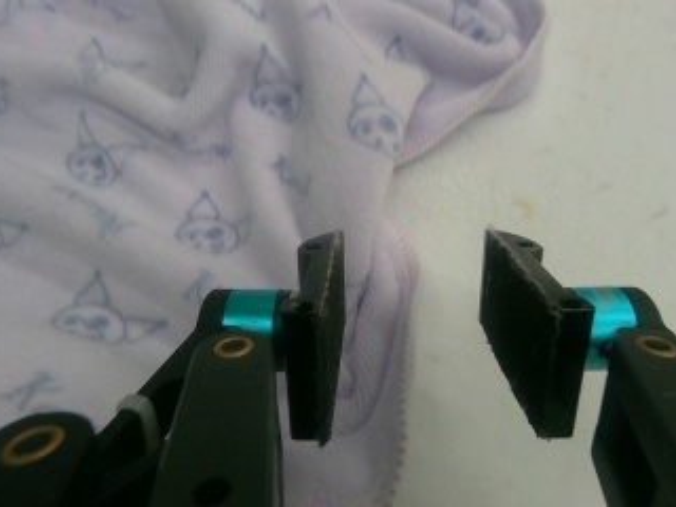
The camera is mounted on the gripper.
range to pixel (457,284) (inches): 5.9
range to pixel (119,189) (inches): 5.3
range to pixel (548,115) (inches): 7.6
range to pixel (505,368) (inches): 3.6
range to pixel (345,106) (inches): 5.4
